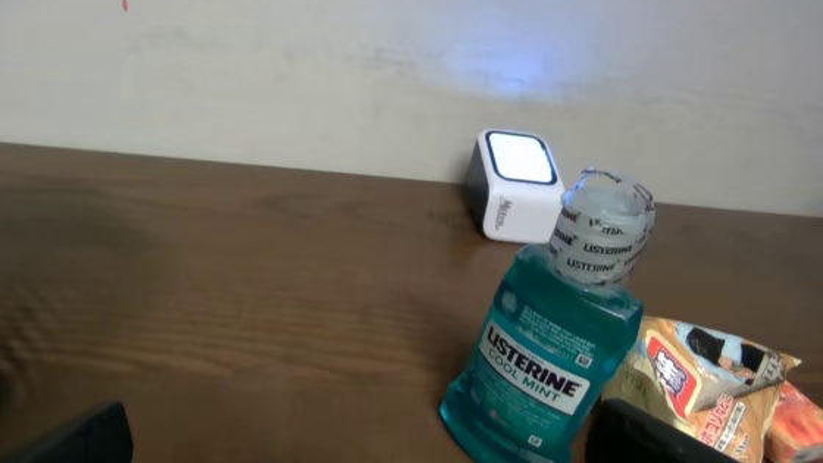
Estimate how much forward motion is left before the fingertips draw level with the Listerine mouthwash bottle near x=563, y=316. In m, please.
0.114 meters.
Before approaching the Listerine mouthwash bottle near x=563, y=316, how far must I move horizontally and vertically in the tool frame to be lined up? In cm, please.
It's 9.6 centimeters to the right and 4.8 centimeters down in the gripper's frame.
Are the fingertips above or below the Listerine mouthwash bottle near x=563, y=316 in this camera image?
The fingertips appear below the Listerine mouthwash bottle near x=563, y=316 in the camera image.
